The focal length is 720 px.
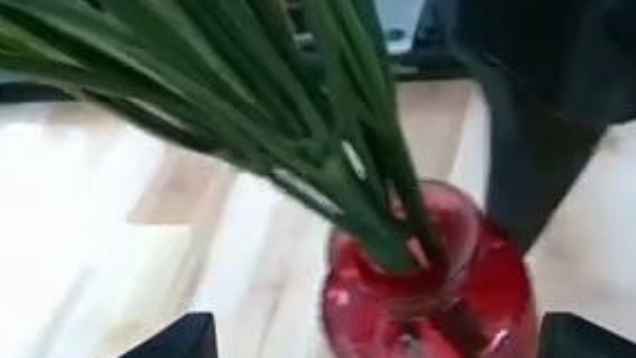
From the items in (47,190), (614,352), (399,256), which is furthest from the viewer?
(47,190)

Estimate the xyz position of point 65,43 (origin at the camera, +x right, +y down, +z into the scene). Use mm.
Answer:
(-35, -19, 101)

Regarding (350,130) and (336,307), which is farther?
(336,307)

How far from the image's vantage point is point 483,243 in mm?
161

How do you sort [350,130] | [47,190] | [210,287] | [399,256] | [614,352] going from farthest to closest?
[47,190] → [210,287] → [399,256] → [350,130] → [614,352]

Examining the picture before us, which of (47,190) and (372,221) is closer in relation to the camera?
(372,221)

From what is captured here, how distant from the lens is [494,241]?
0.17 metres

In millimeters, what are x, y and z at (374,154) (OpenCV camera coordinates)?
(10, -4, 129)

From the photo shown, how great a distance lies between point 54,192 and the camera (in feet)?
1.42

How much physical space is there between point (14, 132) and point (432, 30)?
294 mm

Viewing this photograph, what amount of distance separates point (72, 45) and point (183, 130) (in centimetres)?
2.2

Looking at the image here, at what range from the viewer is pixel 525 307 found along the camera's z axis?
0.16 metres

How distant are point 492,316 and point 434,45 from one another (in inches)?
10.07

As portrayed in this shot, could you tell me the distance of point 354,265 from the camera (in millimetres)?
156

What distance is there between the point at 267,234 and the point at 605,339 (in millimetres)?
271

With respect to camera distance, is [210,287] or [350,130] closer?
[350,130]

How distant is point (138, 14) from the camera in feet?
0.33

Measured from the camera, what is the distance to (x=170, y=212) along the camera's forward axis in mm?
389

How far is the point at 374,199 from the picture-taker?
13.4 centimetres

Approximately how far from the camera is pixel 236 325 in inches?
12.70

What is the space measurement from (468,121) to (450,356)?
233 millimetres

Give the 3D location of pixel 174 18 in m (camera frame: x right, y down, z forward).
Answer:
(-0.020, -0.022, 0.102)

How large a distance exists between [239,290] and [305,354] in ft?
0.17
